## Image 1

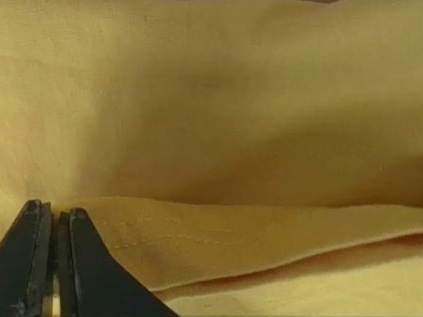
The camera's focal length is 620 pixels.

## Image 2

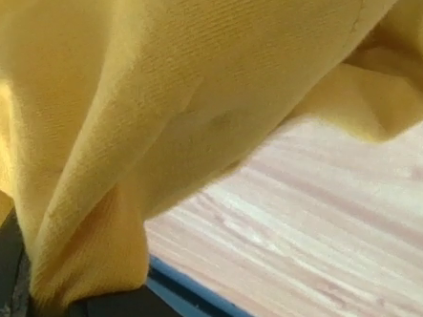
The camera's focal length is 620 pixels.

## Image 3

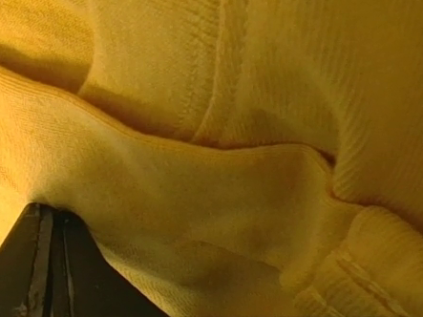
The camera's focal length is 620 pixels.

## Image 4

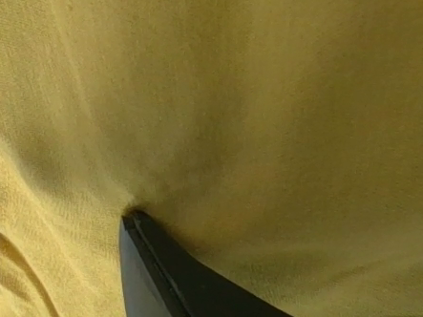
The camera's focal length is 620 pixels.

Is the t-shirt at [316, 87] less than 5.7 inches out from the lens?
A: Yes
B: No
A
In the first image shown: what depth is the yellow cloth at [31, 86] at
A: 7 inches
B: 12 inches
A
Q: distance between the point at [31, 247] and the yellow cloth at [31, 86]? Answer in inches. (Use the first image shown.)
3 inches
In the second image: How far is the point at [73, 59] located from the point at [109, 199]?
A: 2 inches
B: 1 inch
B
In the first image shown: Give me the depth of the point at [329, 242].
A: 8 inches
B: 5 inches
A
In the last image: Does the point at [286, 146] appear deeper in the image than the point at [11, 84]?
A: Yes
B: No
B
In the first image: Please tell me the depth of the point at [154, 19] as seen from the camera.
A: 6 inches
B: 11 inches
A
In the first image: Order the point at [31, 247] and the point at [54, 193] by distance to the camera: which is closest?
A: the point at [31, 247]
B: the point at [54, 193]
A
